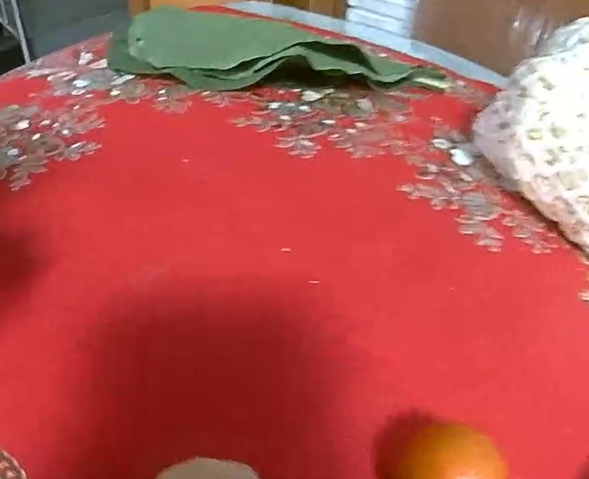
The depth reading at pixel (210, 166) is 0.248 metres.
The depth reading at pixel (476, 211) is 0.247 metres.
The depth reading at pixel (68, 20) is 2.040 metres.
